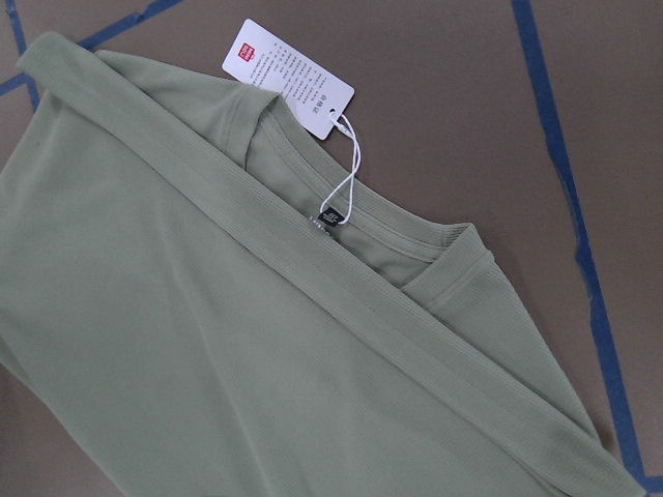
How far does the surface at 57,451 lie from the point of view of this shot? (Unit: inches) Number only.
17

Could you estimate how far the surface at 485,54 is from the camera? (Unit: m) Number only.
0.29

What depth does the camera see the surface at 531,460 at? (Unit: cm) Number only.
30

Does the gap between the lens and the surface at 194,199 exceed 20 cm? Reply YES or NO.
YES.

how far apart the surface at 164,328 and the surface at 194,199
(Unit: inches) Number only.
4

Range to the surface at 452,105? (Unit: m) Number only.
0.30

